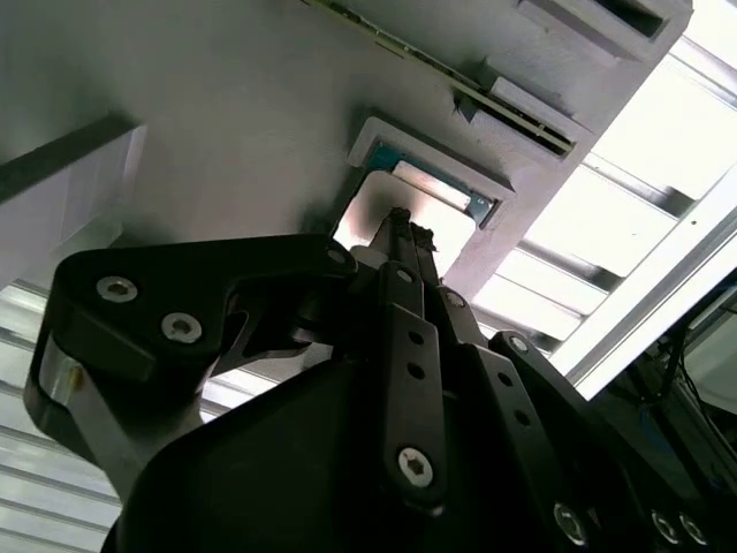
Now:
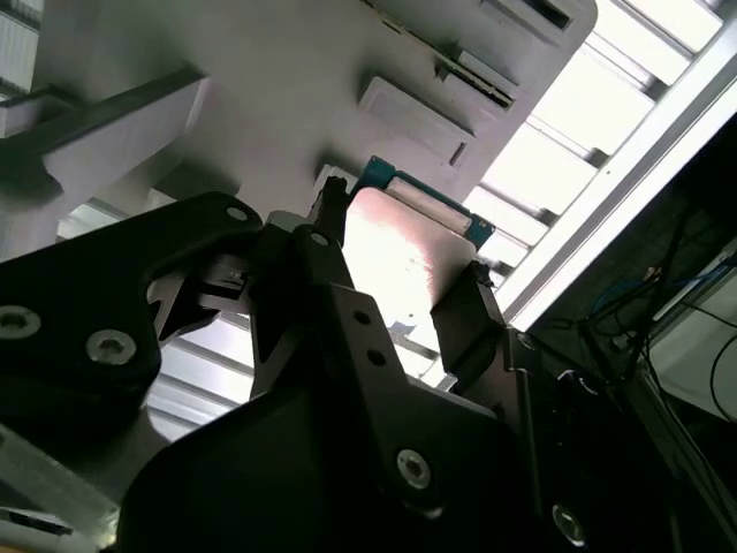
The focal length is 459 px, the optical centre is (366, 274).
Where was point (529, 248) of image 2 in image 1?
[582, 317]
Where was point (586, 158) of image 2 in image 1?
[660, 202]
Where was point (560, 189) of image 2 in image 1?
[624, 245]
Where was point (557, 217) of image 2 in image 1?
[621, 279]
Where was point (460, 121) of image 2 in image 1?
[491, 169]
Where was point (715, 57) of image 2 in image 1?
out of view
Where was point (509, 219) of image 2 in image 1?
[556, 283]
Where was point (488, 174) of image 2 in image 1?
[530, 232]
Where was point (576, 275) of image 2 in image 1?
[643, 348]
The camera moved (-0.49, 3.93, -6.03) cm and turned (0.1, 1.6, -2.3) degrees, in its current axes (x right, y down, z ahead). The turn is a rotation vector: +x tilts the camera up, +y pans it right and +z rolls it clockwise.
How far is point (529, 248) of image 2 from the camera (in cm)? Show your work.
In image 1: (582, 317)
Lens distortion: small
Corrected for the turn = (582, 317) rotated by (-0.1, -1.6, 2.3) degrees = (565, 326)
Disparity in y = 326 - 248 = 78 px
Pixels from centre = 326 - 274 = 52 px
Depth = (focal length * move down - pixels from centre * move ahead) / disparity = (459 * 3.93 - 52 * (-6.03)) / 78 = (1803.87 - (-313.56)) / 78 = 2117.43 / 78 = 27.1 cm
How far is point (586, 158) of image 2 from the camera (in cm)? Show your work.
In image 1: (660, 202)
Lens distortion: small
Corrected for the turn = (660, 202) rotated by (-0.1, -1.6, 2.3) degrees = (645, 215)
Disparity in x = 645 - 586 = 59 px
Pixels from centre = 645 - 366 = 279 px
Depth = (focal length * move right - pixels from centre * move ahead) / disparity = (459 * (-0.49) - 279 * (-6.03)) / 59 = (-224.91 - (-1682.37)) / 59 = 1457.46 / 59 = 24.7 cm
